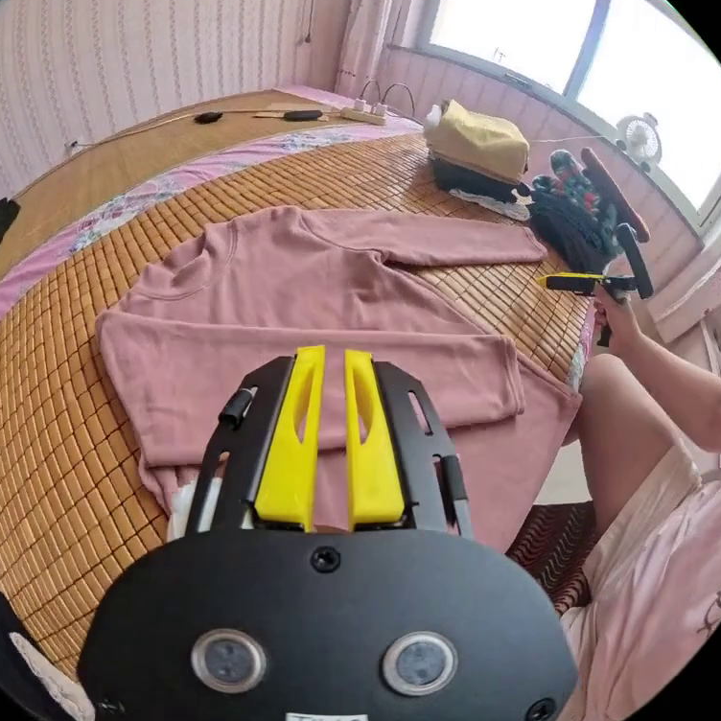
[request] whats closer to the camera the spot at column 330, row 298 or the spot at column 185, row 195
[reply] the spot at column 330, row 298
[request] Find the distance between the spot at column 511, row 220 and the camera. A rough figure will do.
[reply] approximately 22 in
[request] What's the camera-distance offset of the spot at column 469, row 242 beyond the spot at column 381, row 431? A rough figure will do.
[reply] approximately 15 in
[request] I want to know how far the spot at column 261, row 144 is from the camera. A rough figure will do.
[reply] approximately 22 in
[request] How far does the camera sit from the spot at column 520, row 302? A rough figure will do.
[reply] approximately 17 in
[request] Next, the distance between the spot at column 261, row 144 and the spot at column 511, row 220. A rough figure will do.
[reply] approximately 27 in
